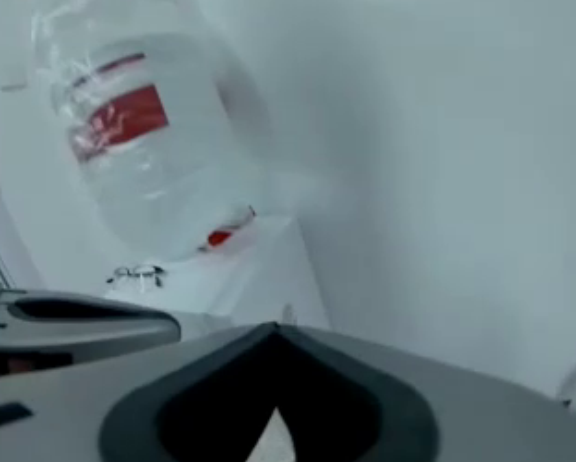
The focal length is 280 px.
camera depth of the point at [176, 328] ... 0.16 m
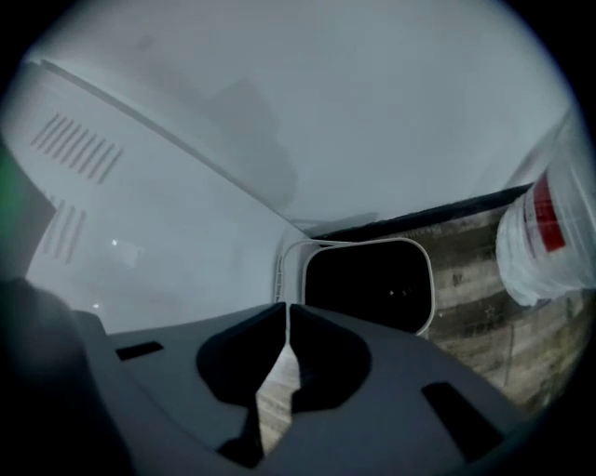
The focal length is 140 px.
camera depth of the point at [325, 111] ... 0.11 m
